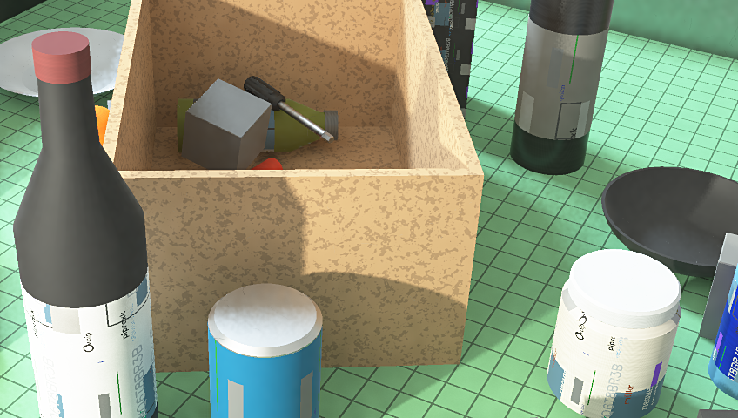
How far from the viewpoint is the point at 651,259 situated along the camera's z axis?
0.803m

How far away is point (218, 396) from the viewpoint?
2.374ft

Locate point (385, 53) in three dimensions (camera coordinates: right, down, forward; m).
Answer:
(0.017, -0.156, 1.111)

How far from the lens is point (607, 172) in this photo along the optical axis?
1107 mm

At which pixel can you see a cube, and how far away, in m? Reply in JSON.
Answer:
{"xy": [225, 128], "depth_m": 0.974}

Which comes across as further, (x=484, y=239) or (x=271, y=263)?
(x=484, y=239)

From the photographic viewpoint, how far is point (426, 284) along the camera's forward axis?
2.646ft

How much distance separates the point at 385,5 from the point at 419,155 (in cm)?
18.8

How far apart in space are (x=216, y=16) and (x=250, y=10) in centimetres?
3.4

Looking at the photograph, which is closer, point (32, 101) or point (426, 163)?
point (426, 163)

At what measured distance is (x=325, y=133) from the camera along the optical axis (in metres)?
1.019

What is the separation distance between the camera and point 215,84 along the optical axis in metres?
1.011

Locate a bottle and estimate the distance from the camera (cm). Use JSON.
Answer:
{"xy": [83, 255], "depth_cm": 62.9}

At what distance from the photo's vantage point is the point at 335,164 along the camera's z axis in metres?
1.088

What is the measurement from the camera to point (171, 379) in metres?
0.821

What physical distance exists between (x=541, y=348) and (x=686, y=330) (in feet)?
0.413

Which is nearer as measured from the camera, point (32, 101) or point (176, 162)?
point (176, 162)

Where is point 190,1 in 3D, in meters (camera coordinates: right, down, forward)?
(-0.171, -0.198, 1.060)

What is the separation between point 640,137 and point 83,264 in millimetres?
713
